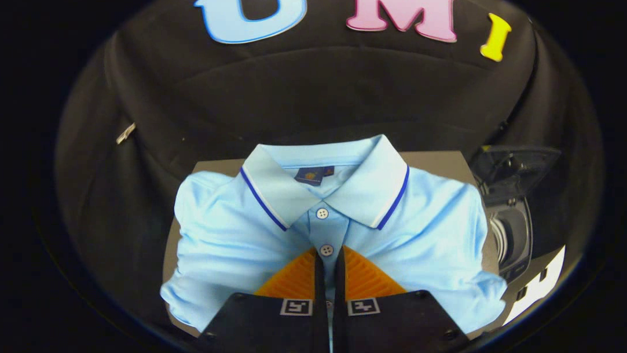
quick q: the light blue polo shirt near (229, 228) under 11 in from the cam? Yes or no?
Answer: Yes.
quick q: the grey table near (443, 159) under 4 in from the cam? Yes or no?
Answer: No.
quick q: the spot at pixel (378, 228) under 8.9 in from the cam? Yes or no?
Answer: Yes.
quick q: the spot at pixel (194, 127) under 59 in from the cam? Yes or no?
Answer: Yes.
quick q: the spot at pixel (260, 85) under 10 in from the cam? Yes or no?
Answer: No.
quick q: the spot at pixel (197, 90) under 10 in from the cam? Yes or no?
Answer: No.
